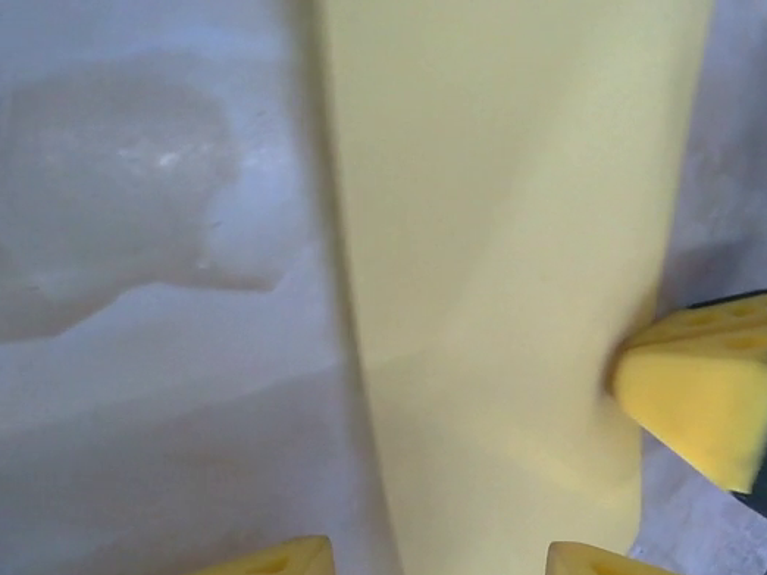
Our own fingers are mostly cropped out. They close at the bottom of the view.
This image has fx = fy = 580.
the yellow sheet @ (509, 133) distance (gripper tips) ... 7.6 cm
